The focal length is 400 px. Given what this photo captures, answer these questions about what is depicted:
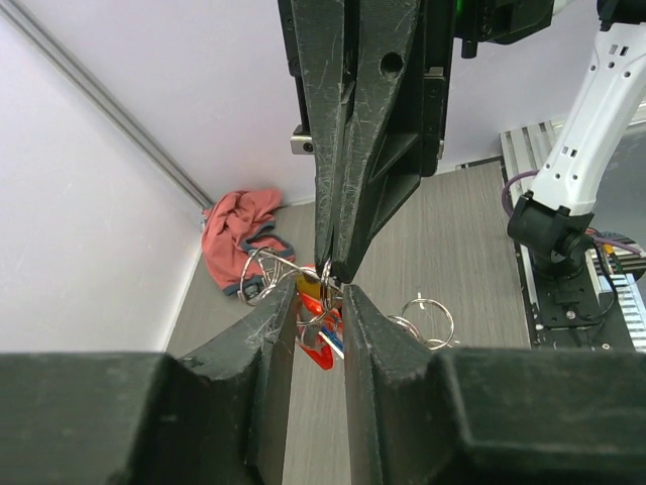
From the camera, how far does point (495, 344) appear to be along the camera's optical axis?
554 mm

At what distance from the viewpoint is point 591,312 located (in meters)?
0.512

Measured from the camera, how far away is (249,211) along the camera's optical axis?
2.987 ft

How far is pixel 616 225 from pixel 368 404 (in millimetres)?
655

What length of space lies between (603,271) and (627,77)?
272 millimetres

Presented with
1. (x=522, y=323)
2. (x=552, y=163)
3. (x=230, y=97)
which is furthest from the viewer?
(x=230, y=97)

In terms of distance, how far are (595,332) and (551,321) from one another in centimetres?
5.0

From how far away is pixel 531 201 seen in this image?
0.487m

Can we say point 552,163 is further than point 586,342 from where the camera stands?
No

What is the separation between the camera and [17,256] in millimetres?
644

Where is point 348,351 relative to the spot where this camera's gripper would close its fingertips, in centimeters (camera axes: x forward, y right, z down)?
(-2.5, 1.0, 1.7)

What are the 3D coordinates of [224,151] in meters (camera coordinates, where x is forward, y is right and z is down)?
(0.901, -0.225, -0.213)

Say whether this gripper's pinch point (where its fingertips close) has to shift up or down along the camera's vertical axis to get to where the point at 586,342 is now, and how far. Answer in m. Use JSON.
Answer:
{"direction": "down", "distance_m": 0.108}

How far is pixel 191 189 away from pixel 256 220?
0.720 feet

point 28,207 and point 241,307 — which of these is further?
point 241,307

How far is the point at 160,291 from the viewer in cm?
89.0

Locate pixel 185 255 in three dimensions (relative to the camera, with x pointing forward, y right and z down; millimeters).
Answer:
(971, -339, 26)

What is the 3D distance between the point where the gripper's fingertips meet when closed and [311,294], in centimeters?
0.3

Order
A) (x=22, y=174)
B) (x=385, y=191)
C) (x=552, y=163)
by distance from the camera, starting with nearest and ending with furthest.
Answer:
(x=385, y=191)
(x=552, y=163)
(x=22, y=174)

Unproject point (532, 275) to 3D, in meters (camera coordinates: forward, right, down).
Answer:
(0.579, 0.309, 0.046)

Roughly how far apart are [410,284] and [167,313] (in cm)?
55.7

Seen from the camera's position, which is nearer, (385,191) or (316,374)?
(385,191)

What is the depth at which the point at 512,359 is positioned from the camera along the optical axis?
0.034m

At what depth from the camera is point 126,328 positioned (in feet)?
2.626

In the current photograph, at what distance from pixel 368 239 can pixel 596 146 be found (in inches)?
15.04

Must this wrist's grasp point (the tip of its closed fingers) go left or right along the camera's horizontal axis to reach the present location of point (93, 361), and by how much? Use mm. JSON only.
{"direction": "left", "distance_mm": 18}

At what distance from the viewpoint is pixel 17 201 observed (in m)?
0.655
